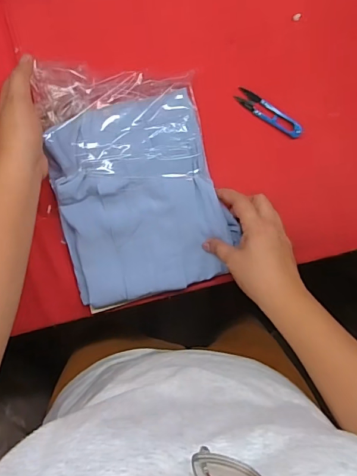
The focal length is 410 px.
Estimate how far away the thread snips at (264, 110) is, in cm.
55.8
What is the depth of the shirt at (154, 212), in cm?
52.2
